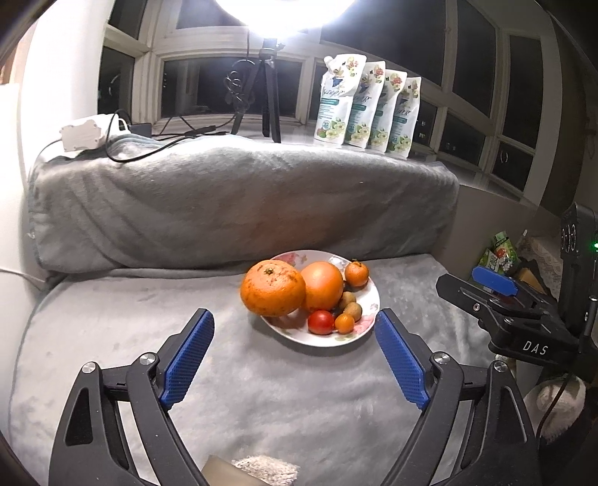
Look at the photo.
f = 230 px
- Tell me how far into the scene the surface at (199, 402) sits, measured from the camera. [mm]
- 187 mm
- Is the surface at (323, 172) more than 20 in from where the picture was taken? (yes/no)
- No
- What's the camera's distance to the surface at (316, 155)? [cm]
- 30.3 cm
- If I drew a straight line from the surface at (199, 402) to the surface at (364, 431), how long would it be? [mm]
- 176 mm
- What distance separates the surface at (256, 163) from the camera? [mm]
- 277 mm
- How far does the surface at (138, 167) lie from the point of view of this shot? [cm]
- 23.2 cm
